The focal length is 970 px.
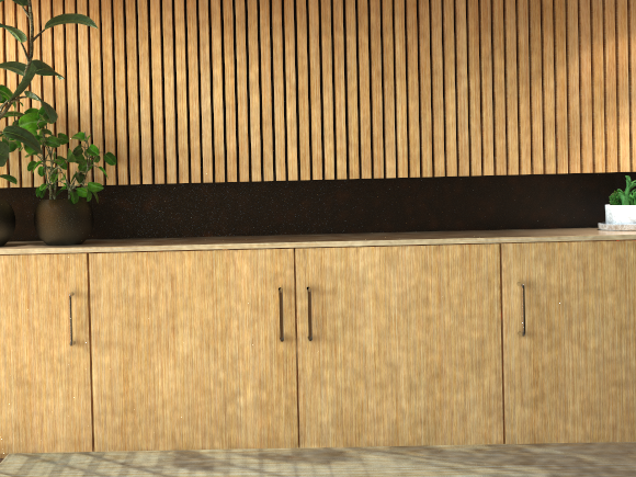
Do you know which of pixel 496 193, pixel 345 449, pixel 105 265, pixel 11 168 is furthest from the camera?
pixel 496 193

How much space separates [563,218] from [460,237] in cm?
111

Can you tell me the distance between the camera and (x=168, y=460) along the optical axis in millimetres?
2489

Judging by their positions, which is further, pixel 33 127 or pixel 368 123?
pixel 368 123

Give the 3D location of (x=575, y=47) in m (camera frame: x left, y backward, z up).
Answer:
(-1.66, -6.47, 1.24)

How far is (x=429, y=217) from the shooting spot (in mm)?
6672

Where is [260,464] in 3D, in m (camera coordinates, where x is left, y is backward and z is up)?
(0.15, -2.45, -0.56)

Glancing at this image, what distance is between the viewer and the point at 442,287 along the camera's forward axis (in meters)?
5.89

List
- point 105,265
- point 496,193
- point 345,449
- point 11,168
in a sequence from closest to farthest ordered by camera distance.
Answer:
point 345,449 → point 105,265 → point 11,168 → point 496,193

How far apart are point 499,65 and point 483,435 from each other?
7.75 feet

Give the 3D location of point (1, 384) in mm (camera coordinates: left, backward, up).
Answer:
(1900, -5732, -879)

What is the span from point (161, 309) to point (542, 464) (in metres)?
3.63

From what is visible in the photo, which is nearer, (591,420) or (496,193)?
(591,420)

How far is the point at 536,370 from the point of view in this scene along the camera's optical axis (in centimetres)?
595

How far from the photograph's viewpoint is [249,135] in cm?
655

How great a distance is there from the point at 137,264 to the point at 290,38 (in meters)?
1.81

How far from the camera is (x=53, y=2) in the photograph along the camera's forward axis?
621cm

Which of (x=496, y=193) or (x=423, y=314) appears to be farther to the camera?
(x=496, y=193)

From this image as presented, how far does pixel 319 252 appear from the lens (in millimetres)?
5823

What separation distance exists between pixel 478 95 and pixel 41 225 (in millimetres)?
2932

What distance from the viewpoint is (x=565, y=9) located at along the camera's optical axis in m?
6.66

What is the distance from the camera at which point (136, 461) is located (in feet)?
8.13

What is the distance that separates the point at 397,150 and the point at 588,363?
5.79ft
